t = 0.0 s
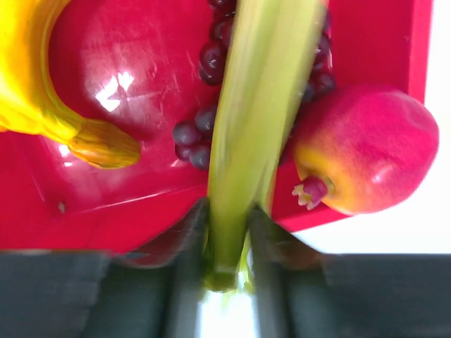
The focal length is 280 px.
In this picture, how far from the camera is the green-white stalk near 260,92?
~11.0 cm.
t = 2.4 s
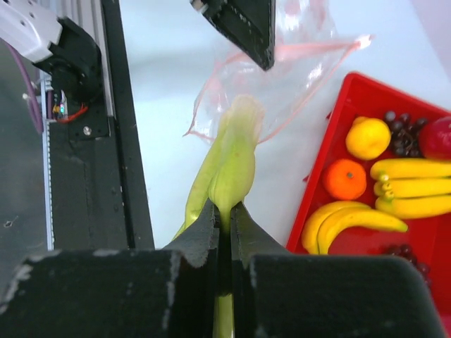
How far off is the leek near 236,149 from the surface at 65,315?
~11.2 cm.
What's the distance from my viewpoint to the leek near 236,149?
~13.7 cm.
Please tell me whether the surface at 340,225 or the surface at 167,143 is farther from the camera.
The surface at 167,143.
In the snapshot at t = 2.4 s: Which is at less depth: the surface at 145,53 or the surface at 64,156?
The surface at 64,156.
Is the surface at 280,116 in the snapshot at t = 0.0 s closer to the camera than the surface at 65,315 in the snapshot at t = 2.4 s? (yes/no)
No.
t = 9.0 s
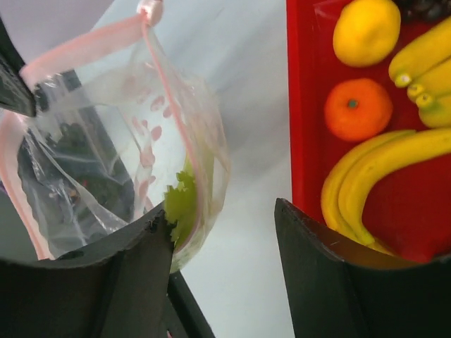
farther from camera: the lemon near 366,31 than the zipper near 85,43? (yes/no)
Yes.
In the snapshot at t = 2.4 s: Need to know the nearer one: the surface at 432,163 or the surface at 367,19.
The surface at 432,163.
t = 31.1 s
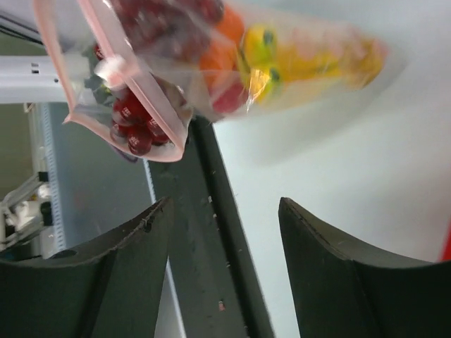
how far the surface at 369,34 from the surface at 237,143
~22.1 cm.
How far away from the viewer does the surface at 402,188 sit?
~30.0 cm.
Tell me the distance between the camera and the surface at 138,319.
~9.1 cm.
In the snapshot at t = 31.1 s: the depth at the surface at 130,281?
~8.4 cm.
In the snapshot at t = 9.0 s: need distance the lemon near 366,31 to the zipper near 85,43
~29.1 cm.
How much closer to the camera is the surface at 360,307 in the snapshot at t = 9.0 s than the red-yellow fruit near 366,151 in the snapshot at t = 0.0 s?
7.8 cm.
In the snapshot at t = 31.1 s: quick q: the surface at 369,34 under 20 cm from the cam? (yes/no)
No.
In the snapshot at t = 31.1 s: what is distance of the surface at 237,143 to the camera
~42.6 cm.
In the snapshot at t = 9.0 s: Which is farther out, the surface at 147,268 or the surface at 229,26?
The surface at 229,26.
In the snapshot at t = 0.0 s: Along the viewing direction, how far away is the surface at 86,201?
~22.2 cm.
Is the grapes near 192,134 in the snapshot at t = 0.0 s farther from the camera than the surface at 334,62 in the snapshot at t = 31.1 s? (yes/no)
No.
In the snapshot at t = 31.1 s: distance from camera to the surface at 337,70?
~25.9 cm.
